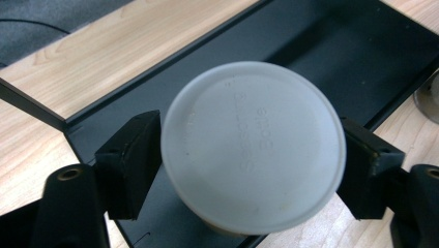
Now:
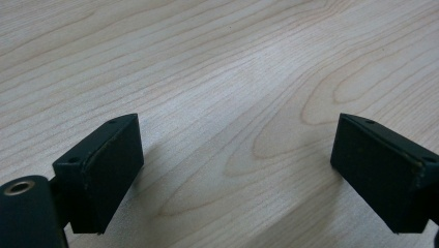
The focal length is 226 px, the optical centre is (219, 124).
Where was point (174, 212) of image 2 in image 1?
out of view
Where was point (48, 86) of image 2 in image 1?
out of view
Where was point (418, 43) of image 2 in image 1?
out of view
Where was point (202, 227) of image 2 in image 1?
out of view
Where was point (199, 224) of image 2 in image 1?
out of view
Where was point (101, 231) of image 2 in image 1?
on the gripper
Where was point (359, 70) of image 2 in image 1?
out of view
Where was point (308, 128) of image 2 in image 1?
out of view
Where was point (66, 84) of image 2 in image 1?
out of view
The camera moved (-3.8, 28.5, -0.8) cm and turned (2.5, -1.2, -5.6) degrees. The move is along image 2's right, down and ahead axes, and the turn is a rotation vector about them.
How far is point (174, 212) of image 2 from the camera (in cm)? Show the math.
Match in image 1: out of view, so can't triangulate
Depth by eye ≈ 10.0 cm
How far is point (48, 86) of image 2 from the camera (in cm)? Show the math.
Match in image 1: out of view, so can't triangulate
Depth by eye ≈ 12.7 cm
